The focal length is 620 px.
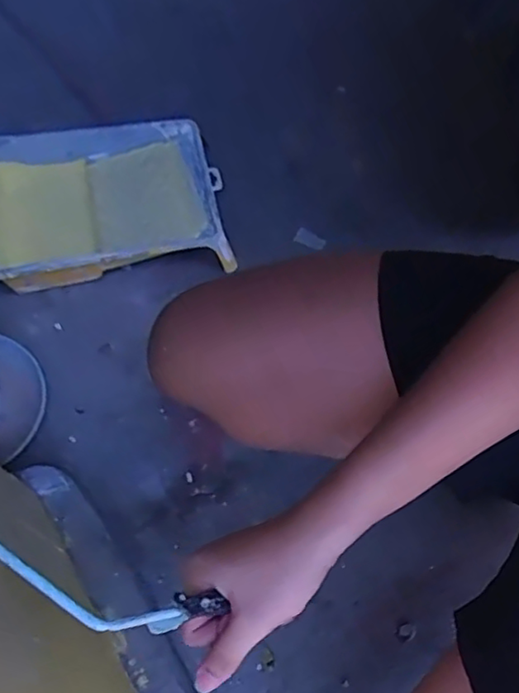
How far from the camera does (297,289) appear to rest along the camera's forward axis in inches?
22.04

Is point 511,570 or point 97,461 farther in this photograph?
point 97,461

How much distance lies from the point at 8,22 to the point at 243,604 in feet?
4.020

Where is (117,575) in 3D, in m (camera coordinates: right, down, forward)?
(-0.166, 0.280, 0.737)

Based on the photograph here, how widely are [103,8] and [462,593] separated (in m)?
1.244

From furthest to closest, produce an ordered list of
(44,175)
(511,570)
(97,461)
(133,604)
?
1. (44,175)
2. (97,461)
3. (133,604)
4. (511,570)

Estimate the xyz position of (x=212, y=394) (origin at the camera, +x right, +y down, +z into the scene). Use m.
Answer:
(-0.035, 0.047, 0.537)

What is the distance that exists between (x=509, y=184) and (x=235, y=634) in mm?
705

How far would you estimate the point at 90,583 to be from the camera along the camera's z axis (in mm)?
719

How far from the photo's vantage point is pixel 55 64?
1.389 meters

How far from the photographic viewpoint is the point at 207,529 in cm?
79.4

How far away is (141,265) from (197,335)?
1.437ft

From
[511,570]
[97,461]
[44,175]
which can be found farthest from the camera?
[44,175]

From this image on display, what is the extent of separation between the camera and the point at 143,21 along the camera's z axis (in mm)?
1441

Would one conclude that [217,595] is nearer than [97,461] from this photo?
Yes

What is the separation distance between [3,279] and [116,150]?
27.4 cm

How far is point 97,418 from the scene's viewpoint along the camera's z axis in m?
0.894

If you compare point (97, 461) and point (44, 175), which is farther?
point (44, 175)

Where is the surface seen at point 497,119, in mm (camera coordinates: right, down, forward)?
(299, -267, 804)

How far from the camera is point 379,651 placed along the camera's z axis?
700mm

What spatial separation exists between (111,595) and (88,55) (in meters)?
1.070

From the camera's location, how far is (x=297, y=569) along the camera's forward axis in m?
0.388

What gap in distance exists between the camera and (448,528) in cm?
74.2
